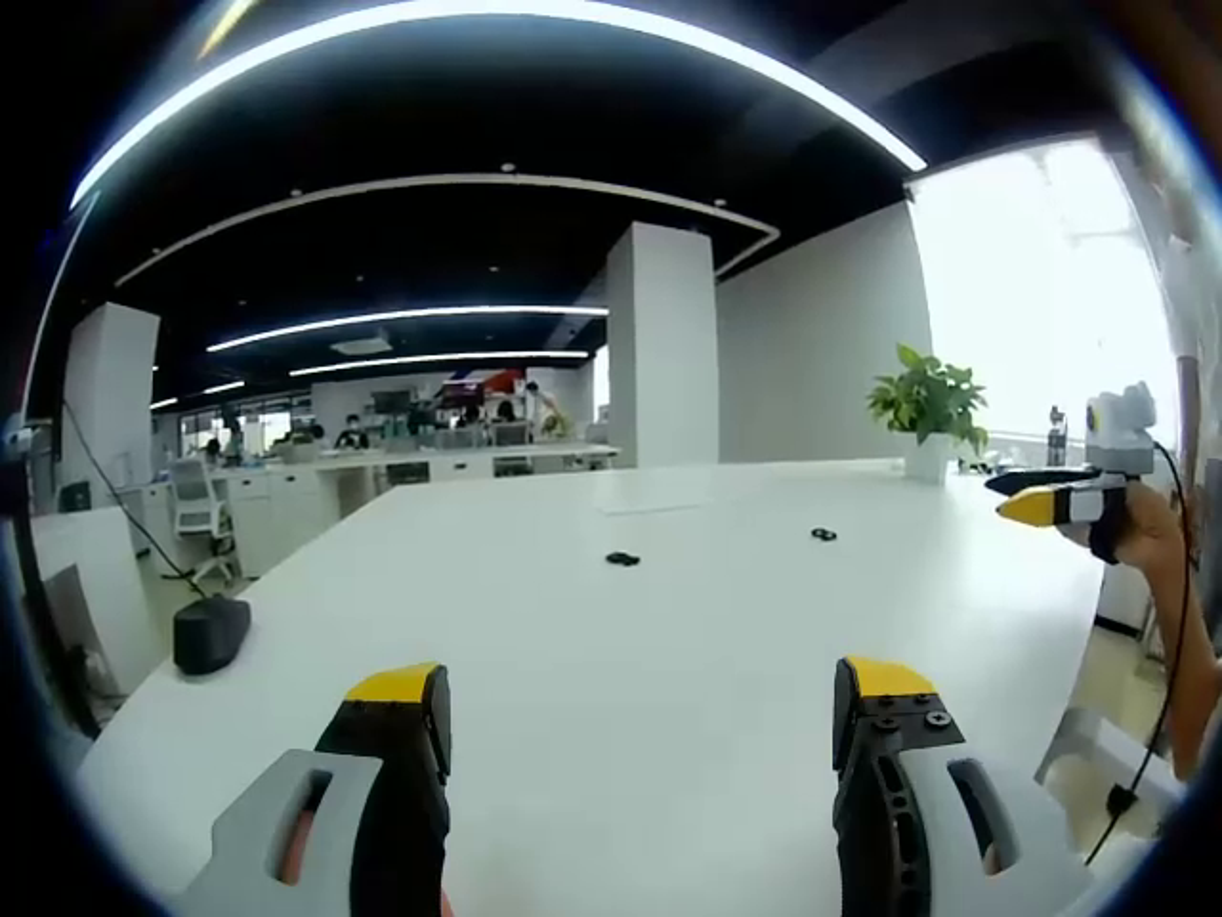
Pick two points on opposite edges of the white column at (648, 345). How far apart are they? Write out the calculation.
Physical size ≈ 88.6 cm
Edges: (610, 346), (717, 344)
Size in pixels = sqrt((717 - 610)^2 + (346 - 344)^2) = 107 px
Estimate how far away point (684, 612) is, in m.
0.268
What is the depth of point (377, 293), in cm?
372.5
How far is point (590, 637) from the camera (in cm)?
23.4
